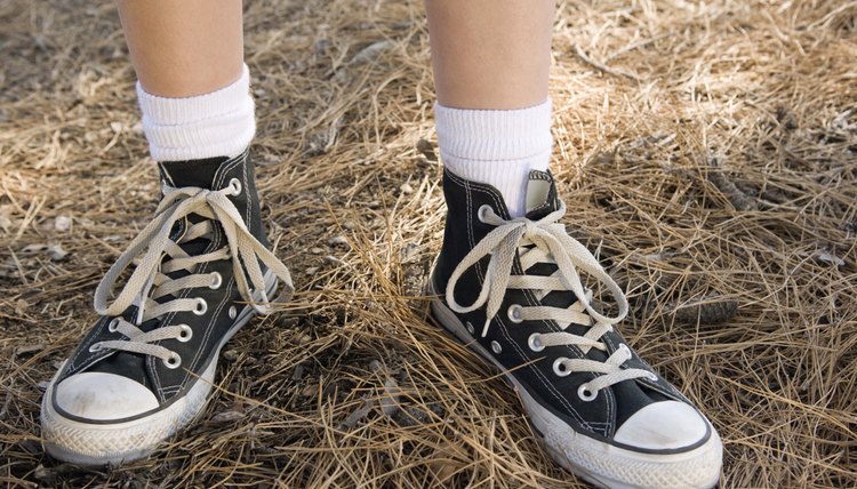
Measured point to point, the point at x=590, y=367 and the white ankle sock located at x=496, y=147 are 17 cm apart.
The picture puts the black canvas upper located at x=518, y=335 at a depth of 85 cm.
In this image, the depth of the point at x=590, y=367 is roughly 83 cm.
